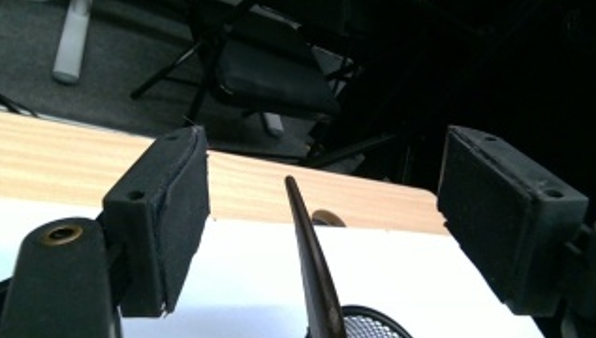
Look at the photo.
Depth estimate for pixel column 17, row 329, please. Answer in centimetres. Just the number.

5.1

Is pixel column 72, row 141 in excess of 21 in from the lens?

Nope

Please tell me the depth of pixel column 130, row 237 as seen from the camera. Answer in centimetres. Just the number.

7.4

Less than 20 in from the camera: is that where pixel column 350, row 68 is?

Nope

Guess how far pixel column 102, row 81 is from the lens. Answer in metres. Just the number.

1.293

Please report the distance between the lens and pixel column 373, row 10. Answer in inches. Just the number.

35.2

